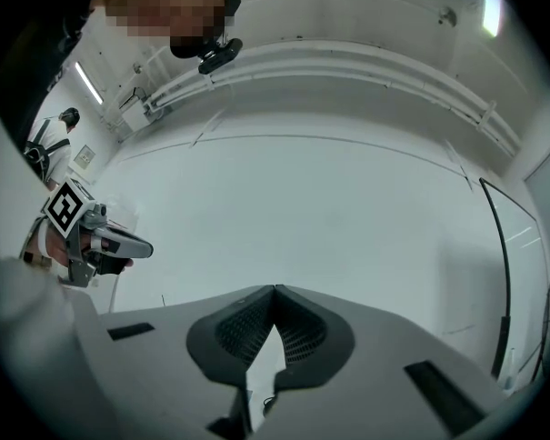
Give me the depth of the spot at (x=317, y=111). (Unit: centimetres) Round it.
115 cm
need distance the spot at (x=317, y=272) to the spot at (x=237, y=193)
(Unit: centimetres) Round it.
58 cm
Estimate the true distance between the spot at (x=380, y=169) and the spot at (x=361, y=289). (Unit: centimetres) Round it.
68 cm
